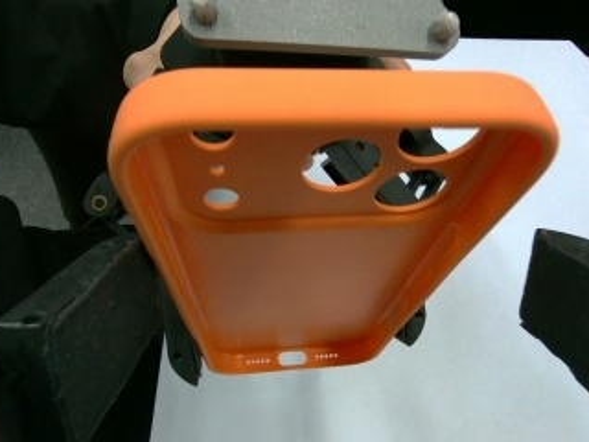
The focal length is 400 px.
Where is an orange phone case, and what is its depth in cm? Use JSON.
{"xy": [302, 266], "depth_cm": 9.6}
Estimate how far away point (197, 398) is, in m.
0.228
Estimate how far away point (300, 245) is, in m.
0.088
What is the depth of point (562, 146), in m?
0.403
